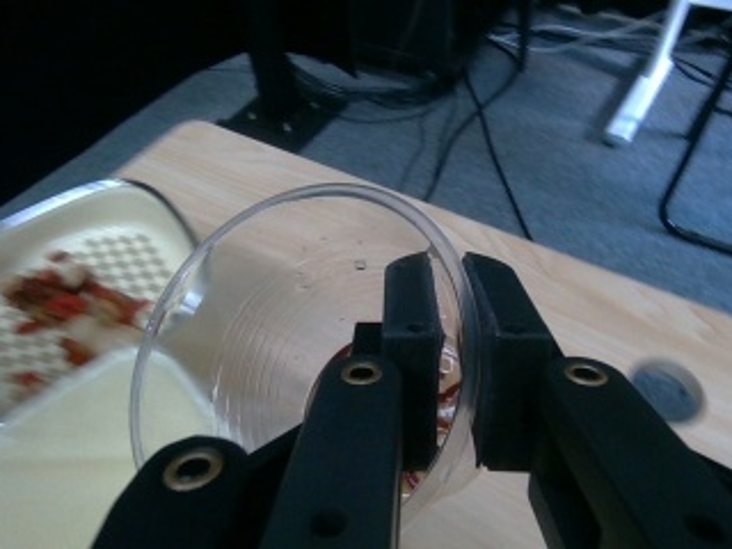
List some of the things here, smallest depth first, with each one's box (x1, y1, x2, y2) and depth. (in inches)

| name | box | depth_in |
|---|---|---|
| red food pieces | [59, 336, 96, 366] | 10.2 |
| red food pieces | [11, 371, 46, 391] | 10.3 |

